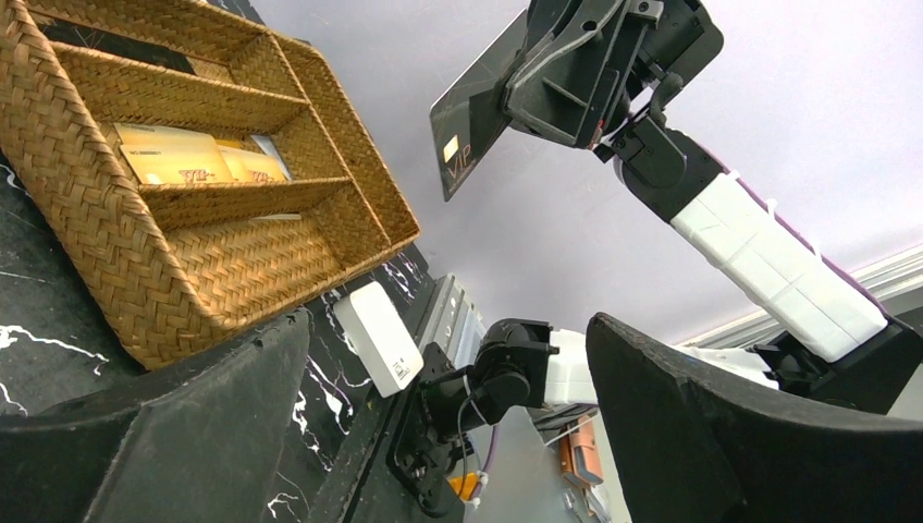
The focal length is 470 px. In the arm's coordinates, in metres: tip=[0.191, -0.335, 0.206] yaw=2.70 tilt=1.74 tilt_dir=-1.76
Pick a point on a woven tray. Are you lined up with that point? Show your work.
Woven tray: at (197, 247)
Where the gripper would land if lowered vertically: (78, 511)
Gap right in the image ~ -0.038 m (measured parallel to the ground, though from here the point appears right of the landing spot)
Gap up in the image ~ 0.172 m
Image right, in the arm's axes = (cos(yaw), sin(yaw)) = (cos(2.70), sin(2.70)) = (-0.904, 0.427)
Image up, in the arm's axes = (-sin(yaw), cos(yaw)) = (-0.427, -0.904)
Move = gap right * image right + gap up * image up = -0.038 * (-0.904, 0.427) + 0.172 * (-0.427, -0.904) = (-0.039, -0.172) m
Goal = tip + move = (0.191, -0.335) + (-0.039, -0.172) = (0.152, -0.507) m
Length of the move = sqrt((-0.039)**2 + (-0.172)**2) = 0.176 m
Lined up (within 0.02 m)? 0.176 >= 0.02, so no
